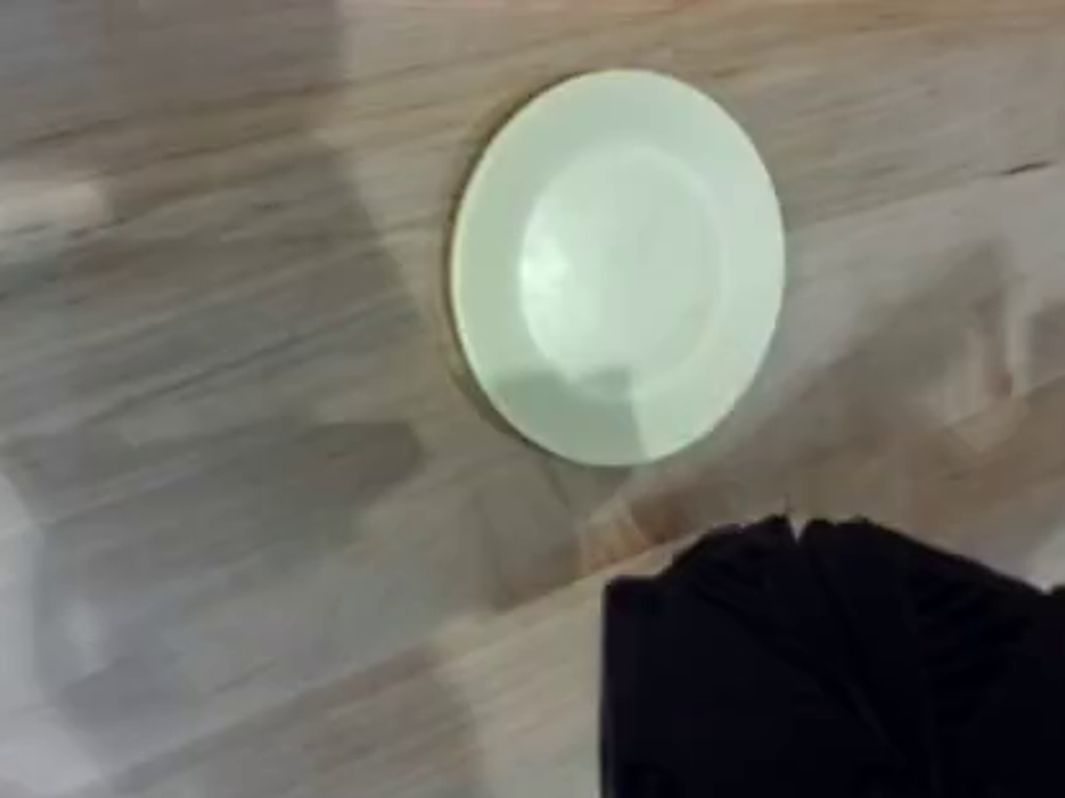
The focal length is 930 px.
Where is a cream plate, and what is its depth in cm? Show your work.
Pixel: (617, 286)
Edges: (617, 73), (617, 463)
Span in pixels = 463 − 73 = 390 px
True span ≈ 11.3 cm
Depth = focal length × true span / span in pixels = 930 × 11.3 / 390 = 26.9 cm
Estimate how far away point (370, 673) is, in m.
0.276
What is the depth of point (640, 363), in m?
0.291
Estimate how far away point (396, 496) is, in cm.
26.7
